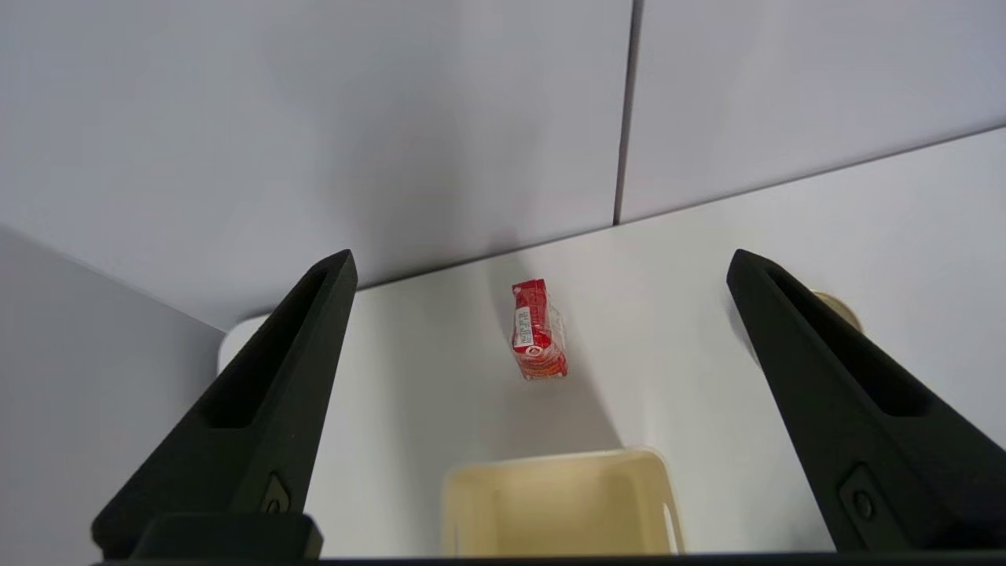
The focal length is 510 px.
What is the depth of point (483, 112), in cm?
30.7
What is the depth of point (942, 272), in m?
0.401
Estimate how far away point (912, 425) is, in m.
0.072
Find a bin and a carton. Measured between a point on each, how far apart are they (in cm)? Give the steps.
Bin: pixel (558, 504), depth ≈ 29.7 cm
Carton: pixel (537, 330), depth ≈ 33.5 cm
Gap in the image plane ≈ 10.0 cm
Depth gap = 33.5 - 29.7 = 3.8 cm
Total distance = sqrt(gap in the image plane^2 + depth gap^2) = sqrt(10.0^2 + 3.8^2) = 10.7 cm
